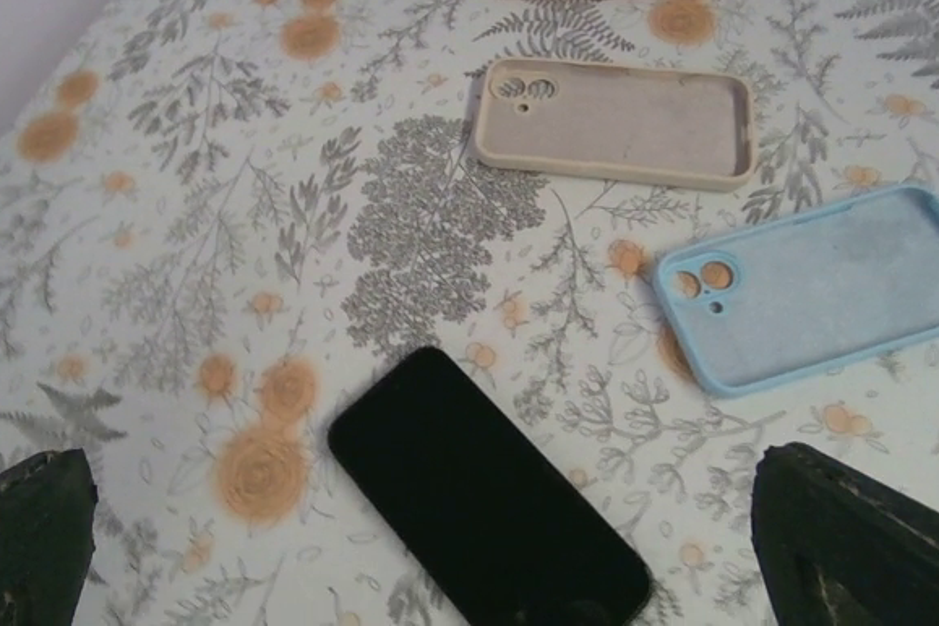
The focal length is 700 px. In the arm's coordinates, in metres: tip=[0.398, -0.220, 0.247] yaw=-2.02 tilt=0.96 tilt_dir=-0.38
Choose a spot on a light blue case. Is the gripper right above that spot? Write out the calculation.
Light blue case: pixel (865, 276)
Where the gripper would land: (481, 590)
Offset right in the image ~ 0.199 m
Offset up in the image ~ 0.137 m
Image right, in the arm's axes = (cos(yaw), sin(yaw)) = (cos(-2.02), sin(-2.02)) = (-0.434, -0.901)
Image up, in the arm's axes = (-sin(yaw), cos(yaw)) = (0.901, -0.434)
Move = offset right * image right + offset up * image up = 0.199 * (-0.434, -0.901) + 0.137 * (0.901, -0.434) = (0.037, -0.239) m
Goal = tip + move = (0.398, -0.220) + (0.037, -0.239) = (0.435, -0.459) m
Distance to move = sqrt(0.037**2 + (-0.239)**2) = 0.242 m
Lined up (within 0.02 m)? 0.242 >= 0.02, so no
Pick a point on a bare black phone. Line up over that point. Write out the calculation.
Bare black phone: pixel (531, 561)
Where the gripper would land: (481, 590)
Offset right in the image ~ 0.022 m
Offset up in the image ~ 0.010 m
Image right, in the arm's axes = (cos(yaw), sin(yaw)) = (cos(-2.02), sin(-2.02)) = (-0.434, -0.901)
Image up, in the arm's axes = (-sin(yaw), cos(yaw)) = (0.901, -0.434)
Move = offset right * image right + offset up * image up = 0.022 * (-0.434, -0.901) + 0.010 * (0.901, -0.434) = (-0.001, -0.024) m
Goal = tip + move = (0.398, -0.220) + (-0.001, -0.024) = (0.397, -0.244) m
Distance to move = sqrt((-0.001)**2 + (-0.024)**2) = 0.024 m
Lined up before moving (within 0.02 m)? 0.024 >= 0.02, so no
